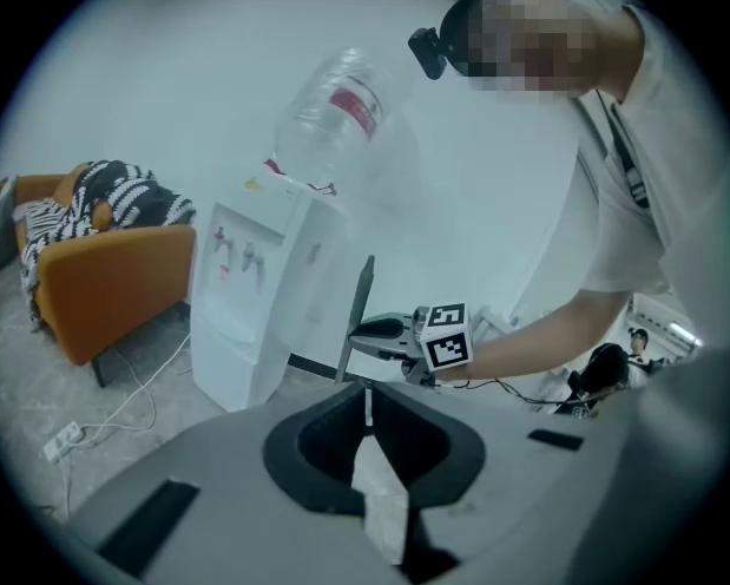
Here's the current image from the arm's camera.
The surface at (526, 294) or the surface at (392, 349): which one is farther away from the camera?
the surface at (526, 294)
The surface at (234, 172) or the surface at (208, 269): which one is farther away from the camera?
the surface at (208, 269)
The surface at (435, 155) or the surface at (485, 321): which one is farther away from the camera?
the surface at (485, 321)
